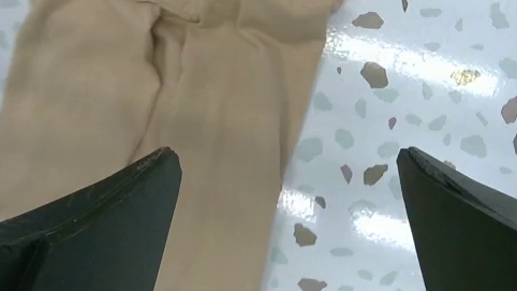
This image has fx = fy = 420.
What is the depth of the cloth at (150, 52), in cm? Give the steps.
Real size: about 21.3 cm
Edge pixels: (31, 10), (305, 107)
Apparent size = sqrt((305 - 31)^2 + (107 - 10)^2) = 291 px
Depth = focal length * real size / apparent size = 420 * 21.3 / 291 = 30.7 cm
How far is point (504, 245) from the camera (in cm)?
7.6
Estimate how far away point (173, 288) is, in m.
0.32
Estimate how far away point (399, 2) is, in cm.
29.1
